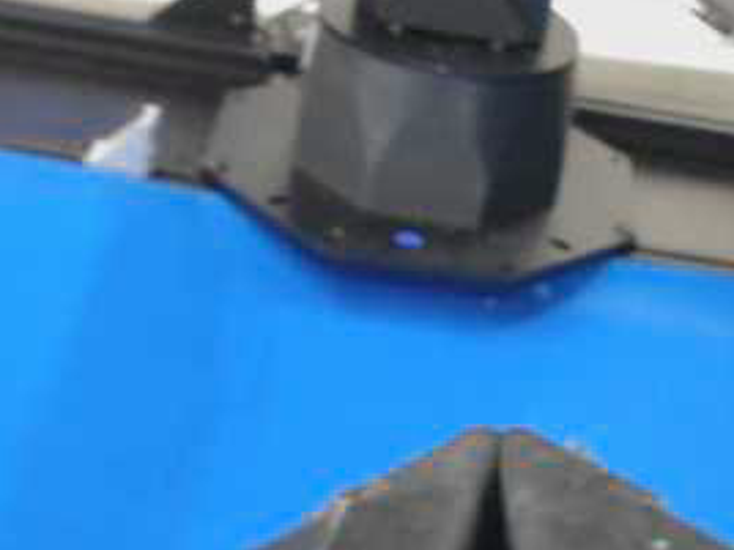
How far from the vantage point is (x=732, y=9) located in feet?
4.112

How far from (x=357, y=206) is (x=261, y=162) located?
55 mm

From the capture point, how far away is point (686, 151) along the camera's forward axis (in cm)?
93.8

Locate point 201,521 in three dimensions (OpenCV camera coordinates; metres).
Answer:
(-0.058, 0.086, 0.623)

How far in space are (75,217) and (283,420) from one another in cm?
16.1

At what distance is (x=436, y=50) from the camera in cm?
78.4

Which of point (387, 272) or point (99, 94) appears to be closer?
point (387, 272)

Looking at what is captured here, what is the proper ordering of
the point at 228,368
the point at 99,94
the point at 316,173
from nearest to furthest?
1. the point at 228,368
2. the point at 316,173
3. the point at 99,94

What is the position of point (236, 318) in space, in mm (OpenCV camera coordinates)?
(-53, 18, 740)

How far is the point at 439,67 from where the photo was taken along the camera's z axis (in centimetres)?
77.1

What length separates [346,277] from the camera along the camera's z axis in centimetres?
78.2

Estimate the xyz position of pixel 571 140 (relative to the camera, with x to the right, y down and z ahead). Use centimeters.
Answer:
(10.1, -6.6, 88.3)

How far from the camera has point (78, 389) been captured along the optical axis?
26.67 inches

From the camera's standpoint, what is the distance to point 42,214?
78.5 centimetres

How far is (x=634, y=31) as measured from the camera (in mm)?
1204

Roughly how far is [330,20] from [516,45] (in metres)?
0.083

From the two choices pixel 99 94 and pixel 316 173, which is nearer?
pixel 316 173

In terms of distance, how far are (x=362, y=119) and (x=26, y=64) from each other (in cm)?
22.5

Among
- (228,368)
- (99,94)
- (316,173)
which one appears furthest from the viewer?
(99,94)

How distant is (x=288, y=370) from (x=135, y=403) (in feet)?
0.220

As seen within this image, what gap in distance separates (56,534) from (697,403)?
0.274m

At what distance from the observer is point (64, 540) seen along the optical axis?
0.600 metres
